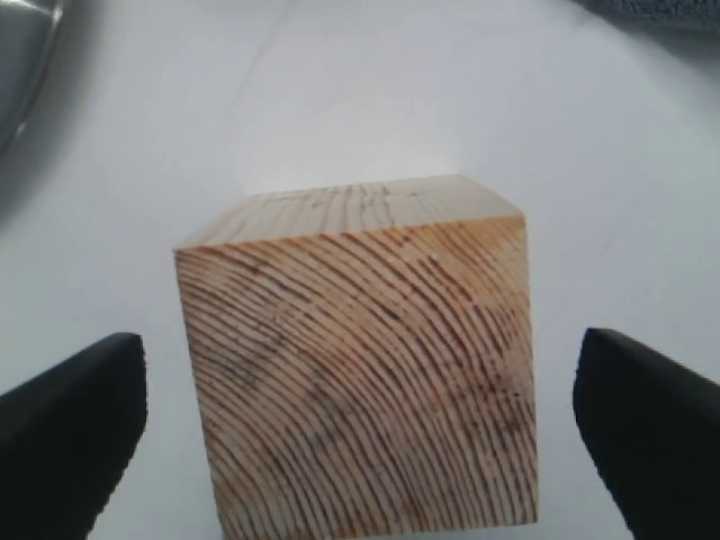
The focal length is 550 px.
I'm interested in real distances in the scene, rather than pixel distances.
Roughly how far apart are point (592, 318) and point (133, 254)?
0.563ft

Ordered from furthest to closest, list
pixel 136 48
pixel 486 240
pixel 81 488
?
pixel 136 48
pixel 486 240
pixel 81 488

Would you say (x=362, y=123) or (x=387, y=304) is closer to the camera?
(x=387, y=304)

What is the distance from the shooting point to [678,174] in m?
0.20

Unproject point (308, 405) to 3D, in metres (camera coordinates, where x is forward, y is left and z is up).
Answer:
(0.129, 0.011, -0.037)

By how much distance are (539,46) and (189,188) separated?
13.0cm

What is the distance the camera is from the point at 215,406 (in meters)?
0.13

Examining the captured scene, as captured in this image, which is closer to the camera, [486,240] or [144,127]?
[486,240]

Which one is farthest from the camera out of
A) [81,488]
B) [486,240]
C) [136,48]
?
[136,48]

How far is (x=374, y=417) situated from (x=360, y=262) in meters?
0.04

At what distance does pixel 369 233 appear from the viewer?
120mm

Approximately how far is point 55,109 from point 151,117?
0.03 m

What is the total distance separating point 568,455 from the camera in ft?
0.73

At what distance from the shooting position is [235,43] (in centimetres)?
18.7

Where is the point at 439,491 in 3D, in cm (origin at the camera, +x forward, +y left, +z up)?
(13.4, -2.0, -5.9)

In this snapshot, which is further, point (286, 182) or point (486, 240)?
point (286, 182)

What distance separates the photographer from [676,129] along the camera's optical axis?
19.3cm

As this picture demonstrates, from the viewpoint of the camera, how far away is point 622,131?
19.3 centimetres

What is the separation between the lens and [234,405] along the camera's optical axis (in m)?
0.13

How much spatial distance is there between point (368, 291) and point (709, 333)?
15.6 cm

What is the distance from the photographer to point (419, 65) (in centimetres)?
18.9

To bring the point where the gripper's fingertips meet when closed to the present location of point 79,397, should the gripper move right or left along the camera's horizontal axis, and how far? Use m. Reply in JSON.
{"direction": "left", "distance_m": 0.048}

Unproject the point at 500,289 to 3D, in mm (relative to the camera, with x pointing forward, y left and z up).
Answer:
(123, -31, -10)

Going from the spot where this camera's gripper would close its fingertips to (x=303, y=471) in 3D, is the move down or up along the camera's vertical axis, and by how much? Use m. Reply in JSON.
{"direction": "down", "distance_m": 0.022}

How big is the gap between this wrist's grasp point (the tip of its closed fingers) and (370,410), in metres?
0.01

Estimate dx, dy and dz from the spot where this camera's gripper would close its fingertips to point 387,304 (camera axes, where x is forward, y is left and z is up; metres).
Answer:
(0.004, -0.005, 0.019)

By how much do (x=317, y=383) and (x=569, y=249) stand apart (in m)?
0.12
